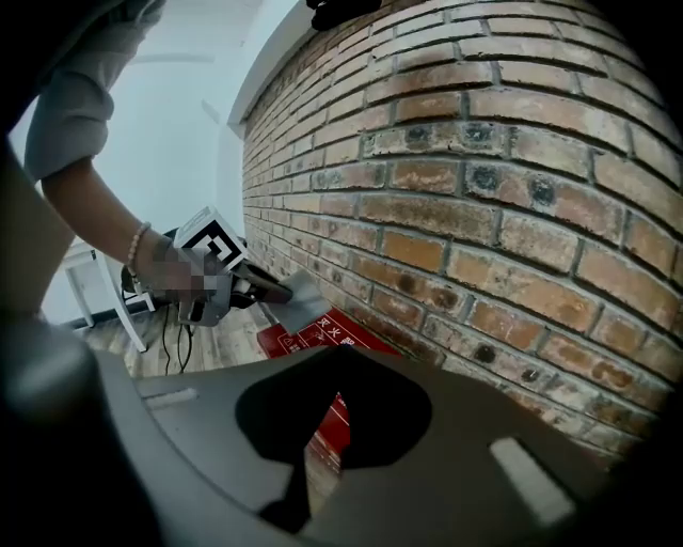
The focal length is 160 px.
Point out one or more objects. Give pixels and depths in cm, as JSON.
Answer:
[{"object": "cloth", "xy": [303, 299], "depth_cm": 29.2}, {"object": "box", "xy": [319, 333], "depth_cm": 32.8}]

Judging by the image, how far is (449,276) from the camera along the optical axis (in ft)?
0.710

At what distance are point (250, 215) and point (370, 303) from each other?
1.010 m

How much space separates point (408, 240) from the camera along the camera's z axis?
0.256 meters

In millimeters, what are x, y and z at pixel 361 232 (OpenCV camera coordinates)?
(39, -76, 325)

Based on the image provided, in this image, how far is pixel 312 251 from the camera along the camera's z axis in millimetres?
478

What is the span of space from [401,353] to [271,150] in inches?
34.17

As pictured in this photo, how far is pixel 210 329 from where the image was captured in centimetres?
91.0

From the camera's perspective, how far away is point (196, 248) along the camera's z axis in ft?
0.470

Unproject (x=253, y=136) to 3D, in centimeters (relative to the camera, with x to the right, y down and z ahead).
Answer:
(-55.2, -82.7, 75.8)

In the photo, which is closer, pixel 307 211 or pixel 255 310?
pixel 307 211

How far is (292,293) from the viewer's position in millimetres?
287

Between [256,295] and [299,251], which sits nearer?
[256,295]

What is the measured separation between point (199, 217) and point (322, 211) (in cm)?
29.2

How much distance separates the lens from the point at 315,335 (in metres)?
0.321

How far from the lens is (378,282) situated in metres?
0.320

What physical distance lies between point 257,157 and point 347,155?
72.8cm

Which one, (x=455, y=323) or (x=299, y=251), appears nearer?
(x=455, y=323)
